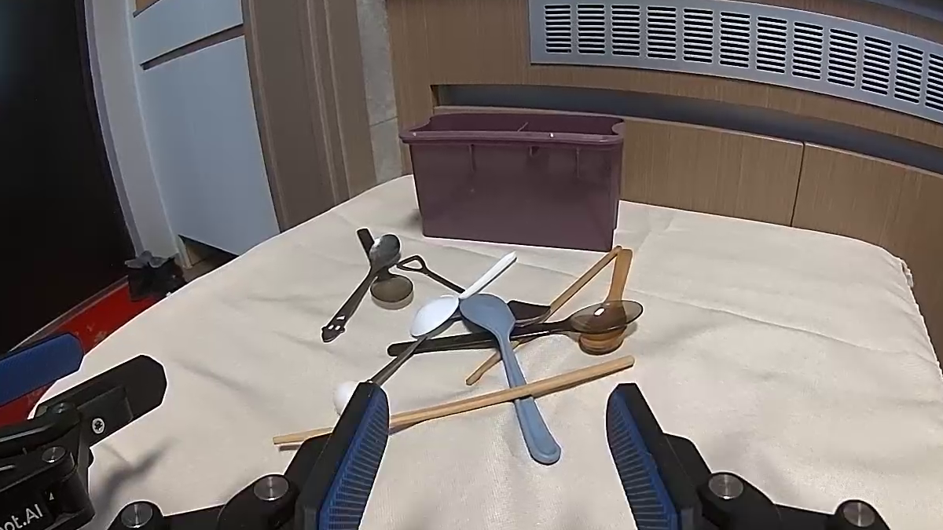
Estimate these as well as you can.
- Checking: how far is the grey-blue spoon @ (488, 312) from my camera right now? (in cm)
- Somewhere near 31.1 cm.
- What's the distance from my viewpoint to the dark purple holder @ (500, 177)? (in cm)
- It's 40.0 cm away.
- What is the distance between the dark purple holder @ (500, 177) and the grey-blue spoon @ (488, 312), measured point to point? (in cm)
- Estimated: 13.7 cm.
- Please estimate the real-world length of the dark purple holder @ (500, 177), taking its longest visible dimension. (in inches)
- Around 7.1 in long.
